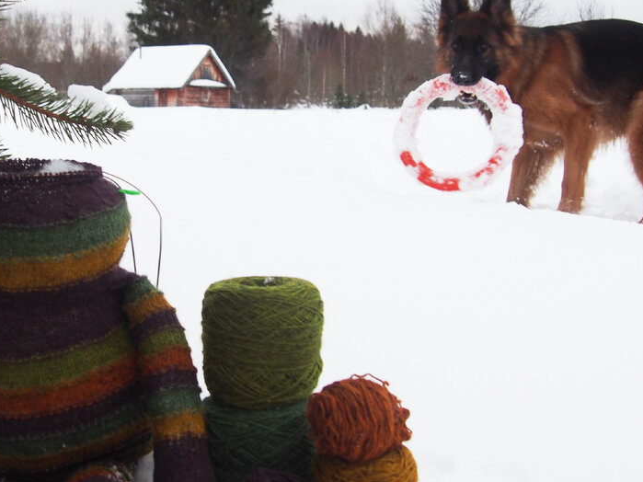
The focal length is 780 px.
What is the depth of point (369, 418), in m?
0.574
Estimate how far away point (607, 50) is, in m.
1.922
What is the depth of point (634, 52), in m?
1.901
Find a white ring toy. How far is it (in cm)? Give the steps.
Position in the image: (497, 125)
Opposite edges: (393, 140), (522, 125)
Size in pixels = √((522 − 393)² + (140 − 125)²) = 130 px
Actual size ≈ 28.1 cm
Distance from the camera = focal length × actual size / size in pixels = 780 × 28.1 / 130 = 168.6 cm
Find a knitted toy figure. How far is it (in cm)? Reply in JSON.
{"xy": [40, 382], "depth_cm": 57.0}
